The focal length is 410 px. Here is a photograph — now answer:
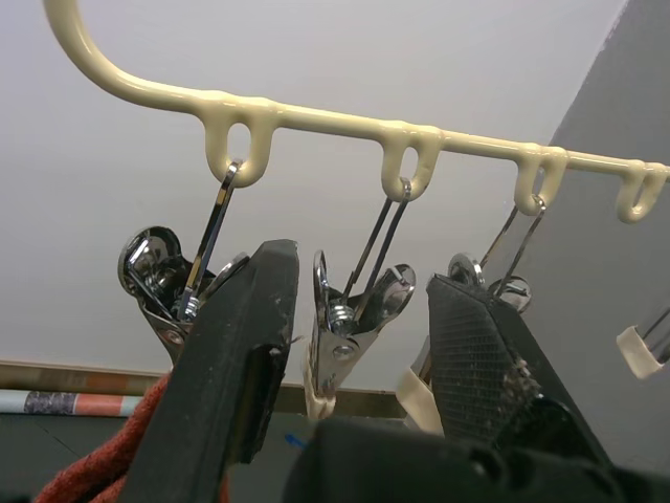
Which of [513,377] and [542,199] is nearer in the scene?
[513,377]

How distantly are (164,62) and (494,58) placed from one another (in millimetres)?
477

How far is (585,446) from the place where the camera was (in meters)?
0.06

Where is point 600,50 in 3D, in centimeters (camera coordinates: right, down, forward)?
(43.1, -32.1, 65.5)

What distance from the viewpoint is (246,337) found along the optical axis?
0.06 meters

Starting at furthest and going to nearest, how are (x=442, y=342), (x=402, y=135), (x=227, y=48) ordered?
(x=227, y=48), (x=402, y=135), (x=442, y=342)

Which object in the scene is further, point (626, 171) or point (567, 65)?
point (567, 65)

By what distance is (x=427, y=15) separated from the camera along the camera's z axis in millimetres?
565

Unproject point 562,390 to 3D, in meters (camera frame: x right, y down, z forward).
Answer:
(0.035, 0.021, 0.062)

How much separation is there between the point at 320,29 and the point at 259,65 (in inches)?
3.76

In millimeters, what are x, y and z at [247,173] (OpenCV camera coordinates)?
(-29, -26, 139)

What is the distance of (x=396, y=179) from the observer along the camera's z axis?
160 millimetres

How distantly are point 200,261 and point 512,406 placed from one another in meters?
0.10

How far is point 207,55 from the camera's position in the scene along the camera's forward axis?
1.762 feet

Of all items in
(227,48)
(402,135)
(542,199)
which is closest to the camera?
(402,135)

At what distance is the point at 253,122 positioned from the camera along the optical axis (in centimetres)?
12.8

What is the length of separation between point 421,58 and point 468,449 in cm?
64.5

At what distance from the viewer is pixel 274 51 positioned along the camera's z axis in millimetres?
555

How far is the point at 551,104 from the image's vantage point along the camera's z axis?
0.69 meters

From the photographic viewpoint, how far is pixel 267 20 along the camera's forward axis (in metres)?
0.53

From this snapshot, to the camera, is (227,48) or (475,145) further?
(227,48)

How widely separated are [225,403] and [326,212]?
62.2 centimetres

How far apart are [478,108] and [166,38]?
0.47 meters
